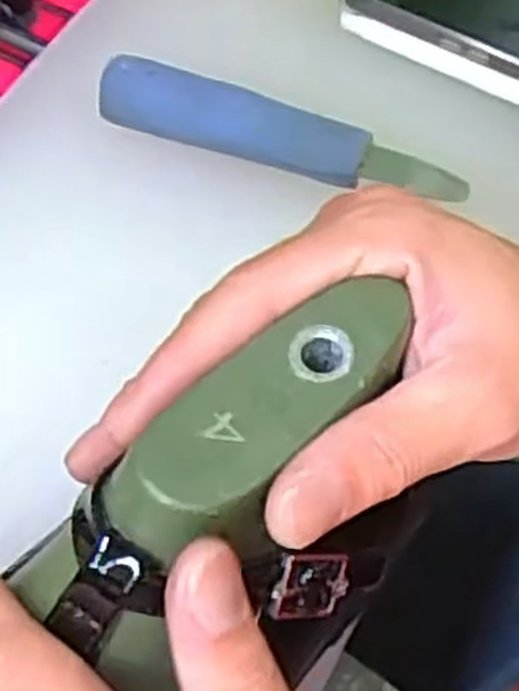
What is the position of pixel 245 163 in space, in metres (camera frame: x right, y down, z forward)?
(-0.006, -0.077, 0.416)

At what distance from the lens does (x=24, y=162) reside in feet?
1.31

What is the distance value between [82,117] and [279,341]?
205mm

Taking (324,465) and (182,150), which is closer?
(324,465)

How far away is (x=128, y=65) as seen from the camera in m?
0.42

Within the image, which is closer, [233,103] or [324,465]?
[324,465]

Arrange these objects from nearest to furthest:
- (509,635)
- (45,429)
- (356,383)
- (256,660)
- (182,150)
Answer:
(256,660) → (356,383) → (45,429) → (182,150) → (509,635)

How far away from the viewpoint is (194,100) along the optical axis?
414mm

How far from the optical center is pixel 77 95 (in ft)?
1.38

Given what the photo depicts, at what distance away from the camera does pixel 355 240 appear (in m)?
0.27

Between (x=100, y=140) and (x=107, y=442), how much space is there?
0.640 feet

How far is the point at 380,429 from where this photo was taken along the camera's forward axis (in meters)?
0.25

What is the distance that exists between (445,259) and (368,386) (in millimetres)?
46

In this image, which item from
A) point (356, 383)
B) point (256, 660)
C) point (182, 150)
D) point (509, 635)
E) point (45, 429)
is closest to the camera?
point (256, 660)

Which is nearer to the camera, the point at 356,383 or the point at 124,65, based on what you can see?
the point at 356,383

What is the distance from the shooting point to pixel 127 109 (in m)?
0.42

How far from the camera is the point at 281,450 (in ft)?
0.79

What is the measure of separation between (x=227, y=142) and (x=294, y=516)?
22.3cm

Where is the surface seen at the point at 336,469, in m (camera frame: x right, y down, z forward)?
(0.019, 0.030, 0.240)

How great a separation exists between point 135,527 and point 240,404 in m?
0.04

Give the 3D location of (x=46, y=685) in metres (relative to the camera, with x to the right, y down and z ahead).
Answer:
(-0.050, 0.080, 0.231)

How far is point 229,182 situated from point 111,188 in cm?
5.0

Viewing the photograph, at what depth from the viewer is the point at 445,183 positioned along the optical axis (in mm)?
414
